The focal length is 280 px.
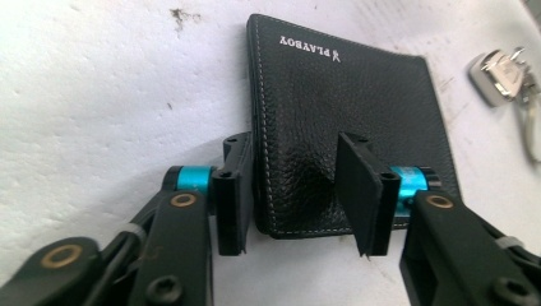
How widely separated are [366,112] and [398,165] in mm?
28

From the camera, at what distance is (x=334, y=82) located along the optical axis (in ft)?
0.405

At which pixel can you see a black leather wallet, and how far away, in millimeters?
(345,109), 120 millimeters

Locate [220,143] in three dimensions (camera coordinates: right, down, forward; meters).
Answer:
(-0.020, -0.004, 0.109)

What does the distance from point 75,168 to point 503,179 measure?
264 millimetres

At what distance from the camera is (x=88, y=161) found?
87mm

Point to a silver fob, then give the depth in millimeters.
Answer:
(503, 77), 225 millimeters

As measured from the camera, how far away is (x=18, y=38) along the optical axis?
8.8 centimetres

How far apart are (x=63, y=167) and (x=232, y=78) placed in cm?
7.1

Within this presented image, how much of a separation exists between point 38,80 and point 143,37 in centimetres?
3.9

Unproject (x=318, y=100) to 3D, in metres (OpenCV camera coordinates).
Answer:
(0.019, -0.022, 0.113)

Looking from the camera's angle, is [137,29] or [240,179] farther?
[137,29]

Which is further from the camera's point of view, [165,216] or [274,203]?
[274,203]

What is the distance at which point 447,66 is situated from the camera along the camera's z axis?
8.65 inches

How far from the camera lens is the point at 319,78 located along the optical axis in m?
0.119

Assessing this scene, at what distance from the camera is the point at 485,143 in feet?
0.691

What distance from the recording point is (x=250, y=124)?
11.2cm

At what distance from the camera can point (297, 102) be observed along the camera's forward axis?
0.106m

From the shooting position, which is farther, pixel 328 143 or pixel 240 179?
pixel 328 143
